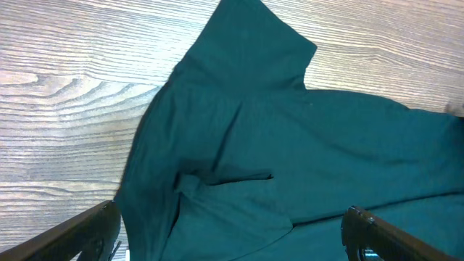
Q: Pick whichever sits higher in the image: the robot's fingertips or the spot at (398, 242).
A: The robot's fingertips are higher in the image.
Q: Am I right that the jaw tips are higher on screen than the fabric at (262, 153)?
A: No.
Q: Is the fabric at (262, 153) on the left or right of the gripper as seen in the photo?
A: Right, no doubt.
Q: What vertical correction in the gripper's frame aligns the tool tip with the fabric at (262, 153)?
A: You'd move 10.7cm down.
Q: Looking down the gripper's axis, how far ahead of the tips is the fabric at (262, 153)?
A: Looks like 22.3cm.
